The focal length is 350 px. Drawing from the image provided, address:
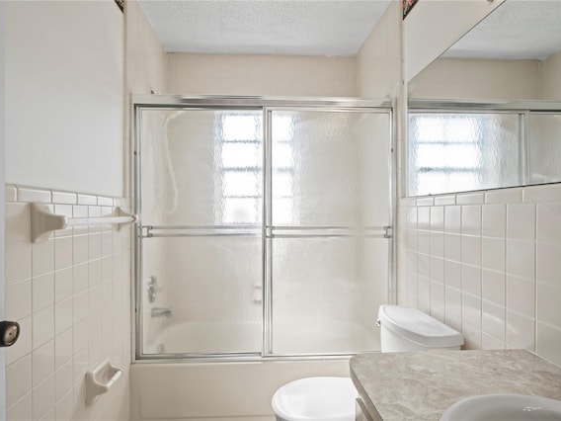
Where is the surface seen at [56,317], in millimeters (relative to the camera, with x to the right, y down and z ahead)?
(-732, 351, 1117)

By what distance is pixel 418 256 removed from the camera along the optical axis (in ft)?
5.56

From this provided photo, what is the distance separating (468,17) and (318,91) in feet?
4.71

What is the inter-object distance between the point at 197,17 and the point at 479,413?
229cm

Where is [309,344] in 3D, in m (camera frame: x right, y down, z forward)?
(0.16, 0.75, 1.95)

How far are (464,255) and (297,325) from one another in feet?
3.25

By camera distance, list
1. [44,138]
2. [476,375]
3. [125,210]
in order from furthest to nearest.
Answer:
[125,210], [44,138], [476,375]

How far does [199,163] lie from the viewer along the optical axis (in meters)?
1.91

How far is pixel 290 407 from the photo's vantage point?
4.84 feet

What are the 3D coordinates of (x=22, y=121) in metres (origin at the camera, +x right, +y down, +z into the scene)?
(-0.73, -0.25, 0.96)

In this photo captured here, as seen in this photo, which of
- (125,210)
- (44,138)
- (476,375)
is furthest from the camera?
(125,210)

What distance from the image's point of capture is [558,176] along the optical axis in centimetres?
92

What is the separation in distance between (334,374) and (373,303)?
0.44m

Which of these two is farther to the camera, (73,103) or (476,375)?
(73,103)

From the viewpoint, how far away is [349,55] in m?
2.66

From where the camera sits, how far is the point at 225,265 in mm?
1935

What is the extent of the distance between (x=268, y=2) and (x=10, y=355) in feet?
6.58

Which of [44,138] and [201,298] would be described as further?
[201,298]

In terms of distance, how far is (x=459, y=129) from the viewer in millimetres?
1347

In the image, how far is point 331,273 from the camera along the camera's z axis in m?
1.97

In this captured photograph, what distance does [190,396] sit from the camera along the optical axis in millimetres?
1850

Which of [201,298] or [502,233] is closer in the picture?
[502,233]

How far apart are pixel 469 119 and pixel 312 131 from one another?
2.73 ft
